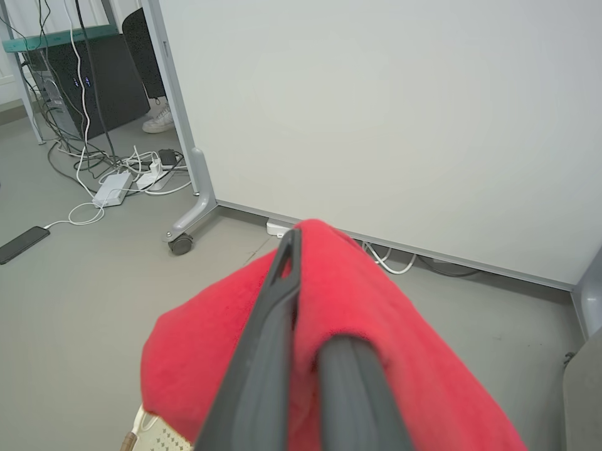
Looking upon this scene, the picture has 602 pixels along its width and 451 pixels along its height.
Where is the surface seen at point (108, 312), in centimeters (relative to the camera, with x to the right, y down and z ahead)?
(-45.9, 20.8, 72.9)

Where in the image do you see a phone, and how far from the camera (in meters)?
(19, 244), 0.951 meters

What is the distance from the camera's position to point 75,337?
0.677 meters

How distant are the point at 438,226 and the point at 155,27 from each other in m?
0.776

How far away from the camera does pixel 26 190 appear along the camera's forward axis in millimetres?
1251

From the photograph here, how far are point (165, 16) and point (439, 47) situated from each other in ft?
1.916

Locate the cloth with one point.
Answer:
[347, 326]

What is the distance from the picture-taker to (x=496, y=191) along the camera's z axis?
22.48 inches

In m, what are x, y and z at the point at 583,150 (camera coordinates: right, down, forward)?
(0.459, -0.122, 0.472)

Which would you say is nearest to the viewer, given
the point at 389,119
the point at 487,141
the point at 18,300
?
the point at 487,141

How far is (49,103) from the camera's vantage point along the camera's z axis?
1.461m

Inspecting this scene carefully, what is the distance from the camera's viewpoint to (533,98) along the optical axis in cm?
46.4

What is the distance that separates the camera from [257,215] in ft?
3.293

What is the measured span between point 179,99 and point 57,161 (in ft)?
3.524

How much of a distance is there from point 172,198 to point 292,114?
658mm

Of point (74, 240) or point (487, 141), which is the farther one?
point (74, 240)

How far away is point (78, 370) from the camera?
61.4 centimetres

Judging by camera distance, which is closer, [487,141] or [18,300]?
[487,141]

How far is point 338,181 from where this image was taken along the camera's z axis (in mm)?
717
